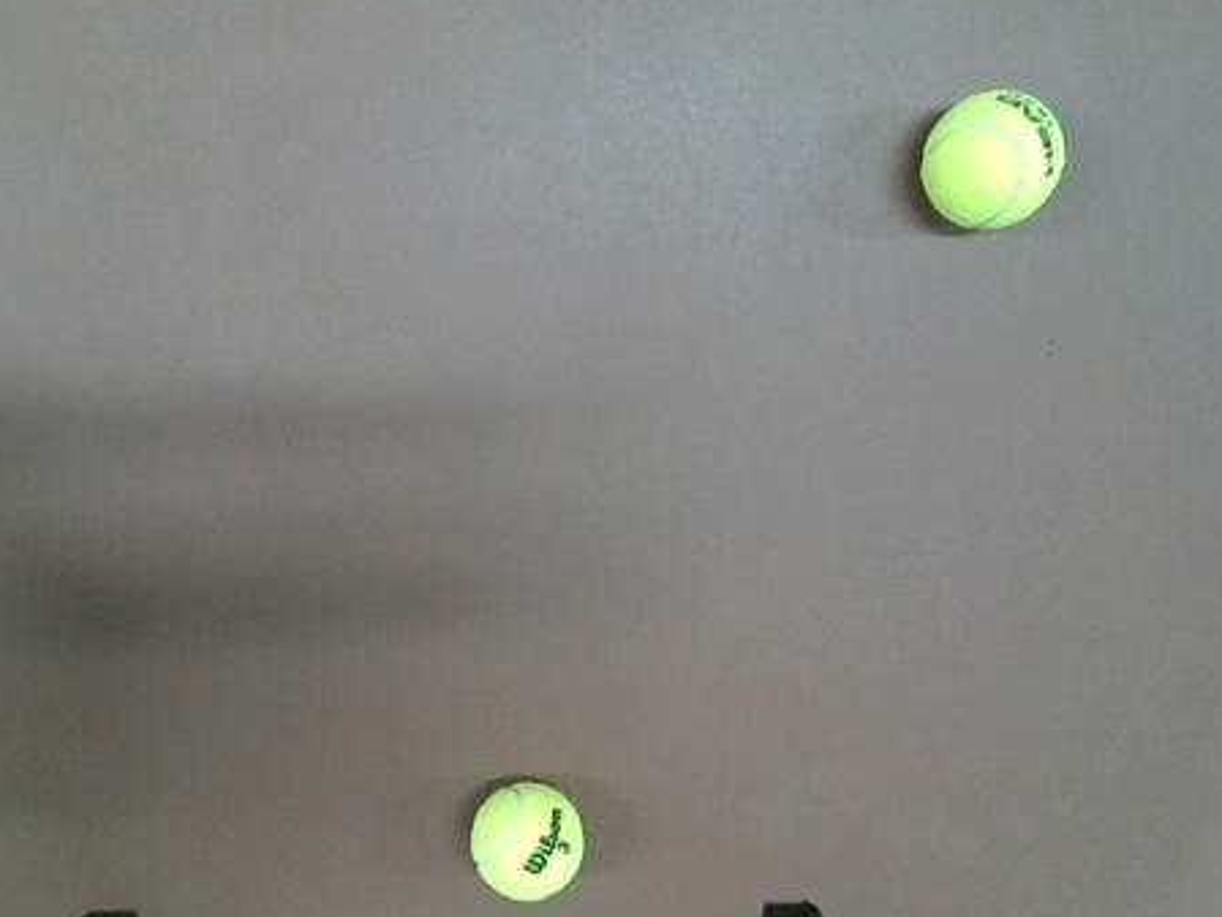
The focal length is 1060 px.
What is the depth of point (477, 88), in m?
0.552
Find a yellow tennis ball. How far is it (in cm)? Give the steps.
Location: (997, 151)
Endpoints: (972, 96), (1014, 223)
Apparent size = √((1014 - 972)² + (223 - 96)²) = 134 px
True size ≈ 6.5 cm
Distance = focal length × true size / apparent size = 1060 × 6.5 / 134 = 51.4 cm
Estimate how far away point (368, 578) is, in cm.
62.5
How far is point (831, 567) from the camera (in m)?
0.623
